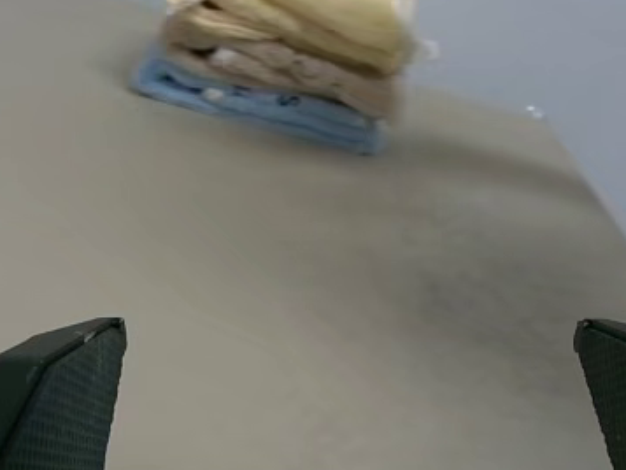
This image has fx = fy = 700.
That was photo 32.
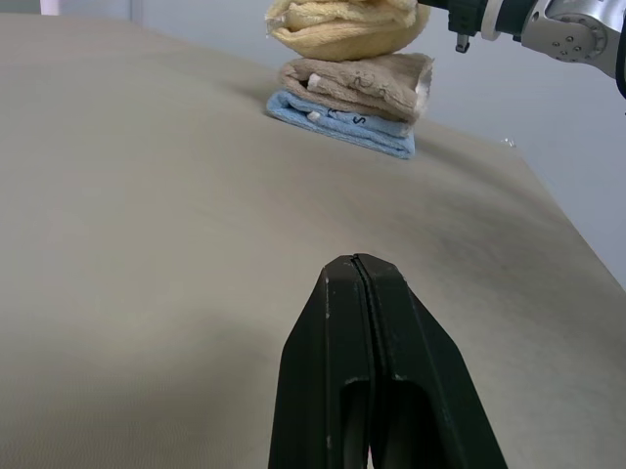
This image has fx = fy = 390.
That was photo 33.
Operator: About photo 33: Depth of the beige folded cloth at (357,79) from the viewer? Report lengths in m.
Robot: 0.357m
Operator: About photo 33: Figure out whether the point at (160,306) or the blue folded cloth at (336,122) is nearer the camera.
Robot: the point at (160,306)
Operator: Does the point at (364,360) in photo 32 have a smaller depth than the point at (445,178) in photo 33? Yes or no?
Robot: yes
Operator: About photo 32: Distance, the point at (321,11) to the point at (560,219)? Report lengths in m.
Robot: 0.195m
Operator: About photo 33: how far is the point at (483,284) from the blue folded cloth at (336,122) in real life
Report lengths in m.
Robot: 0.231m
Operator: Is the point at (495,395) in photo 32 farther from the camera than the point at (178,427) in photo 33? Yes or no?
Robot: yes
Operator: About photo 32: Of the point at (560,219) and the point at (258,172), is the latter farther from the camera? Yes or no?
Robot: no
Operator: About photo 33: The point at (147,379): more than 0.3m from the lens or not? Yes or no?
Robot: no
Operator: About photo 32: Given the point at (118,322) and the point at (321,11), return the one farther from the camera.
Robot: the point at (321,11)
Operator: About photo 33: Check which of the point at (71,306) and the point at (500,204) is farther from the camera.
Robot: the point at (500,204)
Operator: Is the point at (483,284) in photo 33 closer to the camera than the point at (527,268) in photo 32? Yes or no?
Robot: yes
